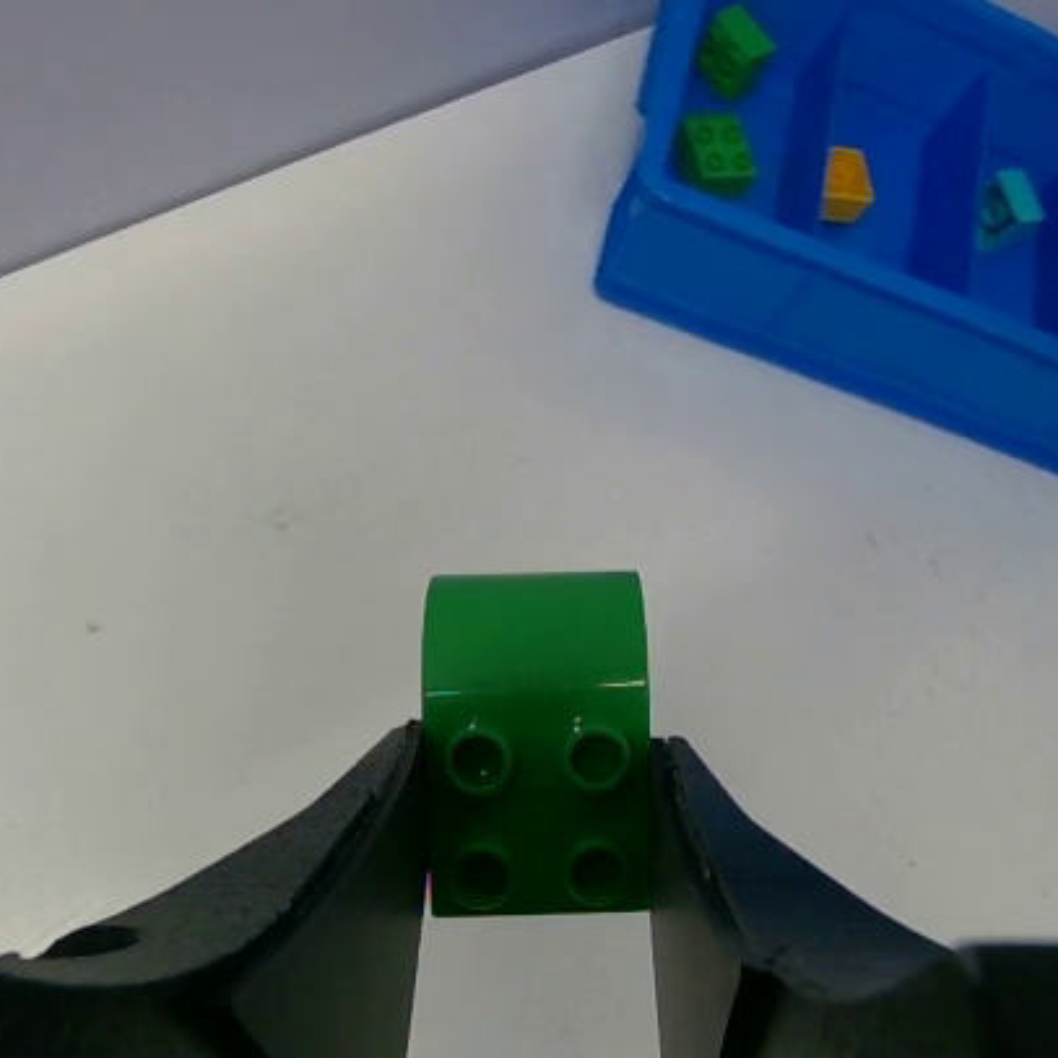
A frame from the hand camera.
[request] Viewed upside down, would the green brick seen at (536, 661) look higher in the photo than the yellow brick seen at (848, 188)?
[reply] Yes.
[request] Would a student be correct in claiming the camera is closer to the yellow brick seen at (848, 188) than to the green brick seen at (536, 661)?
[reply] No.
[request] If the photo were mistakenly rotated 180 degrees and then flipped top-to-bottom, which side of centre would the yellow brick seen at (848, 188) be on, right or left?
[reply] Left.
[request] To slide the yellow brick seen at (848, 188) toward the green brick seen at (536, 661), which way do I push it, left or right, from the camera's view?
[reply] Left.
